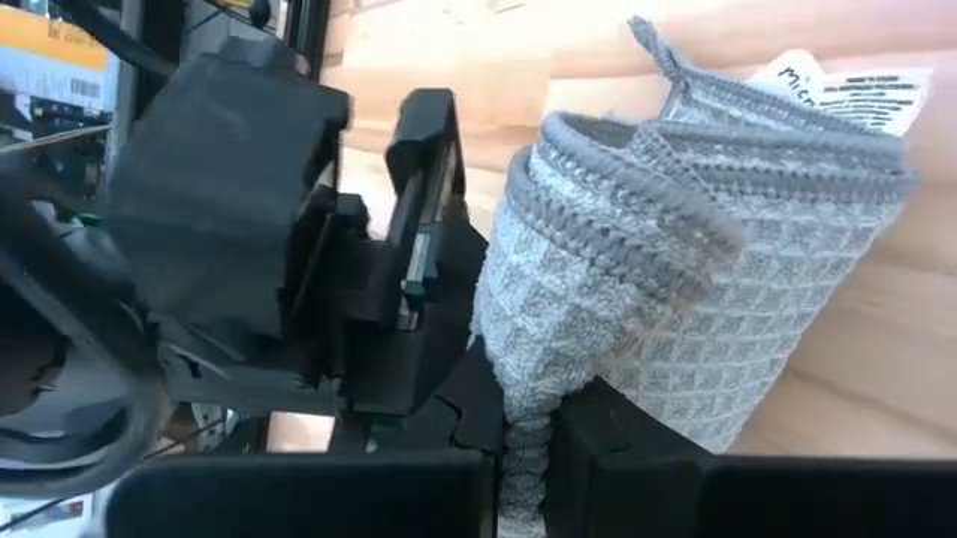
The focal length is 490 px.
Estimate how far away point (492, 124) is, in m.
0.279
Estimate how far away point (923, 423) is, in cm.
12.3
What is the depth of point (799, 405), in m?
0.146
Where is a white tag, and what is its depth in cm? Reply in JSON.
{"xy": [875, 97], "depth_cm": 13.7}
